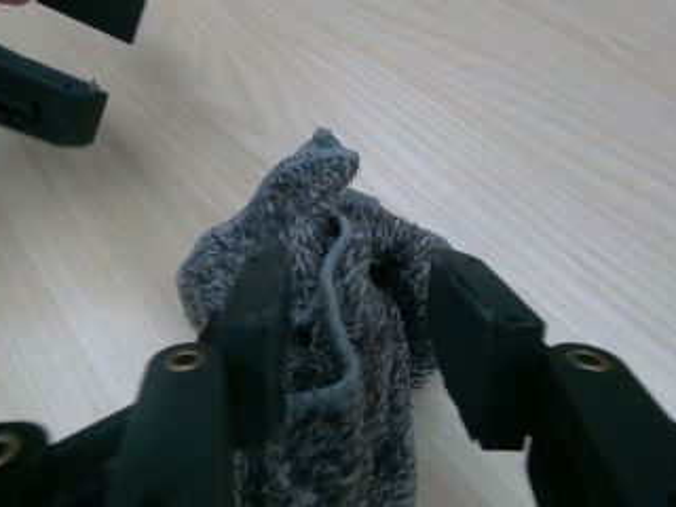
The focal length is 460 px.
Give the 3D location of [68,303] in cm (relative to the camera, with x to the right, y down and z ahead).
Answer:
(-12.4, 2.3, 20.5)

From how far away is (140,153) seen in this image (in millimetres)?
243

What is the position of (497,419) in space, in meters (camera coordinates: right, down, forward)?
(0.025, 0.026, 0.073)

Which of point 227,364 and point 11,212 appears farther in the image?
point 11,212

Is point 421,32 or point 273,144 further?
point 421,32

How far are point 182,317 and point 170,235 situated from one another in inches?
1.73

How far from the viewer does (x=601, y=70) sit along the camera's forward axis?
0.26 metres

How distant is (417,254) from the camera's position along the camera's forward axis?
139 mm

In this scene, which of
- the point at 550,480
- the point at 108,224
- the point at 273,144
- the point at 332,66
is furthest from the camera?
the point at 332,66

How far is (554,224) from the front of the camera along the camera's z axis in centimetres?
21.8

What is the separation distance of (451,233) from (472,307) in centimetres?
14.5

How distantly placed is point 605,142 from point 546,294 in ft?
0.31

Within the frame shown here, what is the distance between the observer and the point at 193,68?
10.63 inches

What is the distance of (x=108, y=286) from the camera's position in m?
0.21

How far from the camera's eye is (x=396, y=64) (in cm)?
26.7

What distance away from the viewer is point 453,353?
0.273 feet

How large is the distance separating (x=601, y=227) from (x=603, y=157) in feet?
0.14
